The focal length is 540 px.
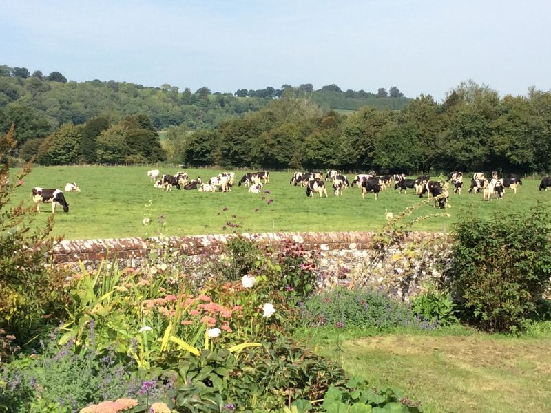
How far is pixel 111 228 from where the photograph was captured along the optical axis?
65.4ft

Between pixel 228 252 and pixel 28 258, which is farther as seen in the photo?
pixel 228 252

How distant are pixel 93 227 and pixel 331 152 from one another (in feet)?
196

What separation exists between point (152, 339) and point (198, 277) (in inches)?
132

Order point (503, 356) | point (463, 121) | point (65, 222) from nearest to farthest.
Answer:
1. point (503, 356)
2. point (65, 222)
3. point (463, 121)

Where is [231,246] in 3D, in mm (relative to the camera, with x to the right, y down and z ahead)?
(-718, 640, 8743)

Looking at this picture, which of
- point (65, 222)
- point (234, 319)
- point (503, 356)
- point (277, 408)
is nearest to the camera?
point (277, 408)

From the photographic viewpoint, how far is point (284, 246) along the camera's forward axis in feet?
29.2

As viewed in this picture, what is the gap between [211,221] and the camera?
2252 centimetres

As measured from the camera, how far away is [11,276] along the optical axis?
5.10 metres

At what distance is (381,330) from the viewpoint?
8608 mm

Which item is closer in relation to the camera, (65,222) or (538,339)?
(538,339)

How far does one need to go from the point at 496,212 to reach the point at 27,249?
693 centimetres

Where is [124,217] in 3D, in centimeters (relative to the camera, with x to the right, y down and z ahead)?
(-667, 47, 2386)

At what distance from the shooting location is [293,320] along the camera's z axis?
7.89m

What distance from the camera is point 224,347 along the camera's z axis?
5.77 metres

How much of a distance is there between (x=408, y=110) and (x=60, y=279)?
77.4 meters

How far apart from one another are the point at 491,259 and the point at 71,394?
21.6 feet

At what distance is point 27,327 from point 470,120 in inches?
2657

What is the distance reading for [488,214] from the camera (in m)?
25.0

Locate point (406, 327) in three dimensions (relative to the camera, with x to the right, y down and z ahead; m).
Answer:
(2.12, 1.95, 8.74)

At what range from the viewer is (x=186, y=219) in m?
23.2

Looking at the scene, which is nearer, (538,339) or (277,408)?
(277,408)
